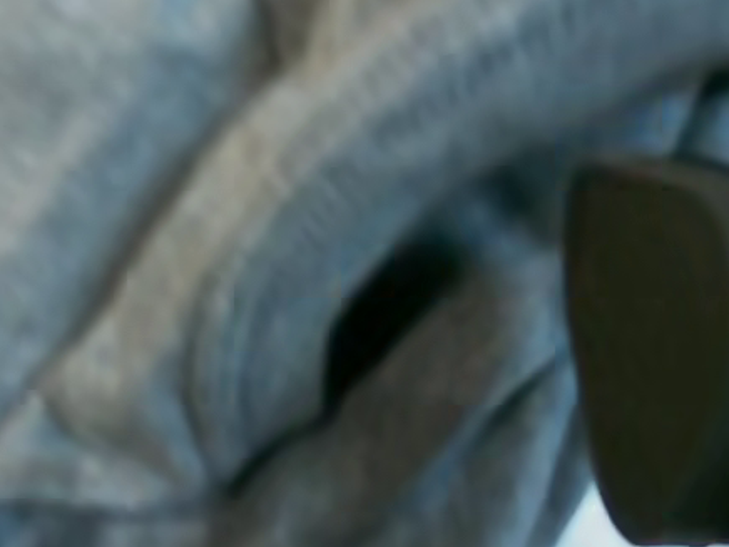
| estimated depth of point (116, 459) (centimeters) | 18.2 |
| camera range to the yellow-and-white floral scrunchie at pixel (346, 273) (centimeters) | Not in frame. |
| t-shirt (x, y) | (101, 72) |
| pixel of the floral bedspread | Floral bedspread not visible. |
